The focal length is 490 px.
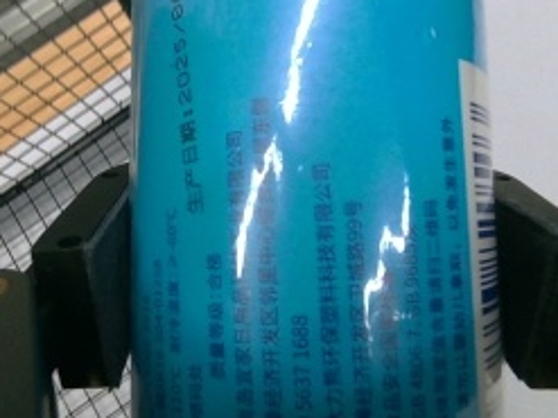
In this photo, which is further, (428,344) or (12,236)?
(12,236)

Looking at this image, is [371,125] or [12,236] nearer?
[371,125]

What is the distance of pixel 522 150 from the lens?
278 mm

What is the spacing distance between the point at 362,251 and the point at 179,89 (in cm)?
3.5

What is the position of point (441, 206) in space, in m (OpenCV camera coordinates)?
(0.023, 0.000, 0.071)

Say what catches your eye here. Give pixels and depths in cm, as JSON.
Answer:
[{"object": "can", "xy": [303, 209], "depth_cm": 6.7}]

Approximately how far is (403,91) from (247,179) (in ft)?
0.083

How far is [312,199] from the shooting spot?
0.067m

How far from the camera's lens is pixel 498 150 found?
0.278m

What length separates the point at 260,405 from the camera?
66 millimetres

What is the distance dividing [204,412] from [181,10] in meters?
0.058

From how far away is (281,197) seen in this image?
6.7 cm

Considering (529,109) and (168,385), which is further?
(529,109)

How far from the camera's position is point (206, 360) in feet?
0.223

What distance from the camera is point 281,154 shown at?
6.7cm

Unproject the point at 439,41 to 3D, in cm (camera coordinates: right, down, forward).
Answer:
(2.4, -2.5, 7.2)

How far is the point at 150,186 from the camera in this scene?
0.075 meters
